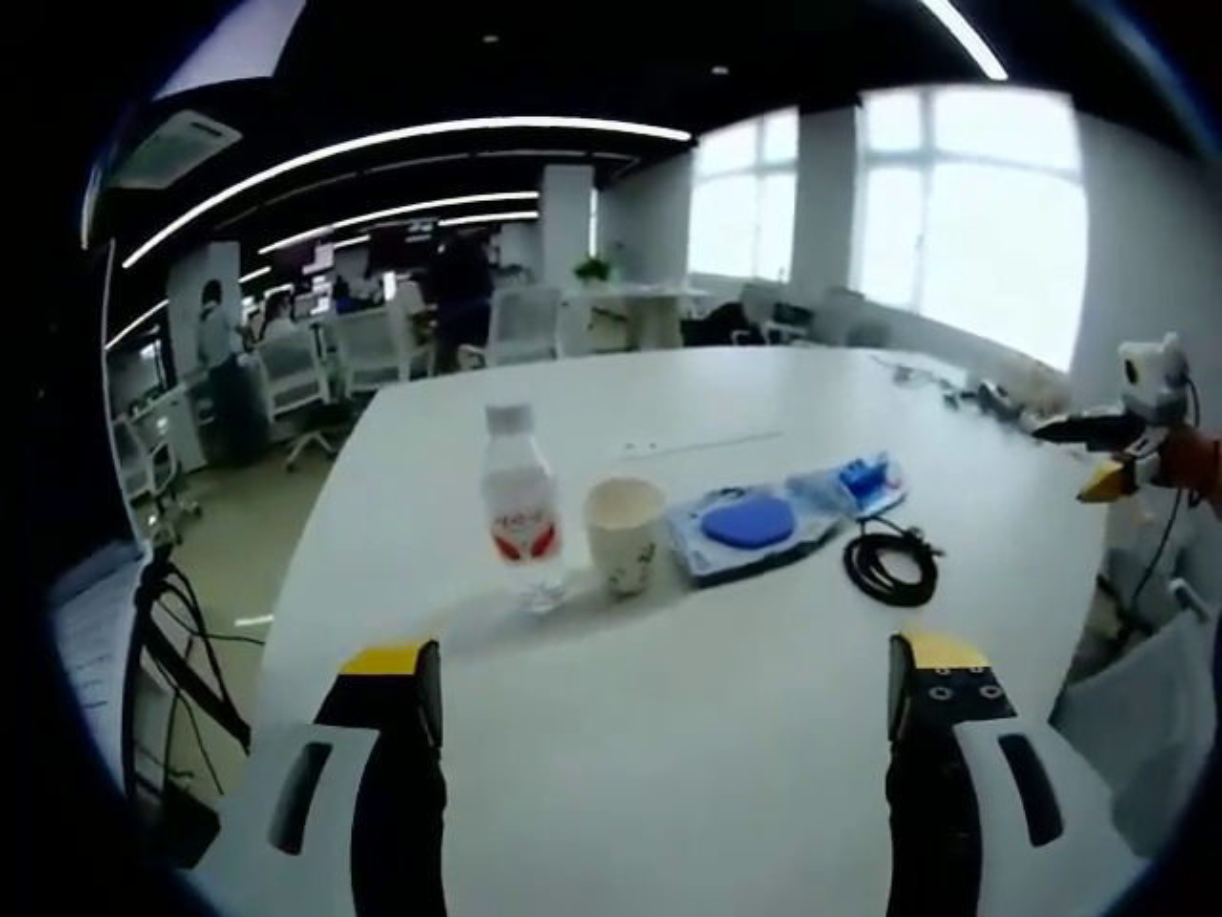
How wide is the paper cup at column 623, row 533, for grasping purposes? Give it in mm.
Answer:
51
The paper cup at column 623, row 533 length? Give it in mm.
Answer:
102
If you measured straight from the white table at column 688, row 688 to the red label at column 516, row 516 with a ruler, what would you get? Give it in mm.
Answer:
170
